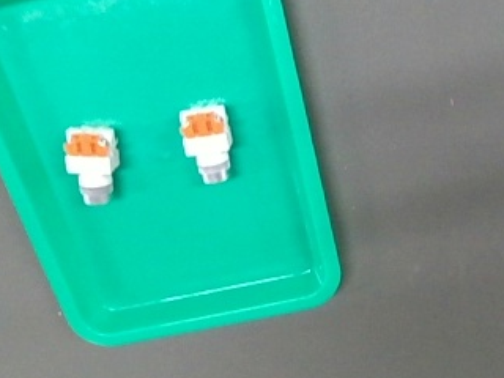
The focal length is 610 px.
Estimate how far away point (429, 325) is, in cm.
61.9
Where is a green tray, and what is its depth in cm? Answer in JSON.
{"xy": [133, 30], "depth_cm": 49.5}
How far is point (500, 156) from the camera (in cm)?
54.6
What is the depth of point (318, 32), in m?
0.499
